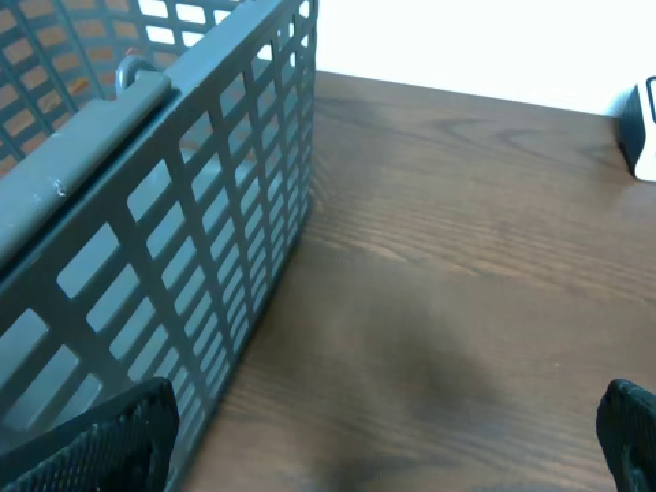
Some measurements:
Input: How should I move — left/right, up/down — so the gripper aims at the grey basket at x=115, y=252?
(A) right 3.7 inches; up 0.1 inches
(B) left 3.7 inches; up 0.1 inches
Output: (B)
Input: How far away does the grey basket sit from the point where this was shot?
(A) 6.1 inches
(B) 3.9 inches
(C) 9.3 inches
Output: (A)
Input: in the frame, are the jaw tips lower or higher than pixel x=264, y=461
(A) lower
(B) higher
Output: (B)
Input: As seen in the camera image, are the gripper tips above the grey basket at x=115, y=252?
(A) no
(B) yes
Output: (A)
